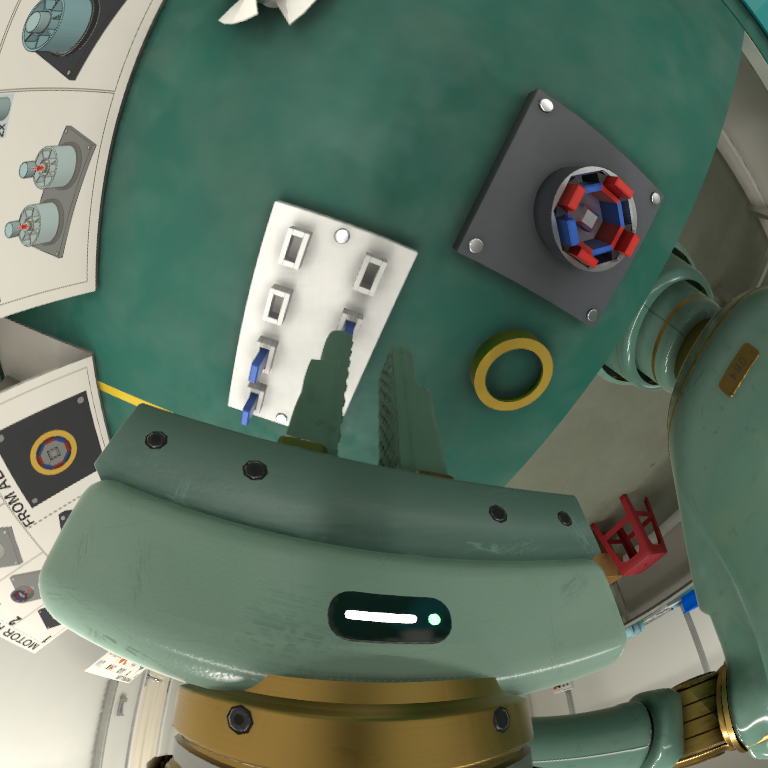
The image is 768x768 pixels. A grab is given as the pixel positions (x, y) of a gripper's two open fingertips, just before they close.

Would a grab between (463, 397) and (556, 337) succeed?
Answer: Yes

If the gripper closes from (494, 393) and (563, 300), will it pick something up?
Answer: No

